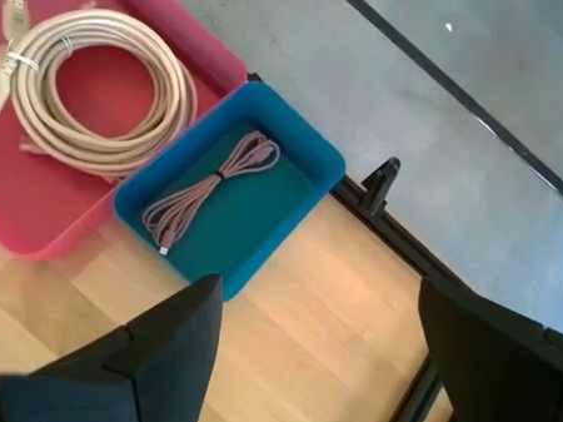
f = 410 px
TCP approach distance the blue bin at (314, 158) = 307 mm
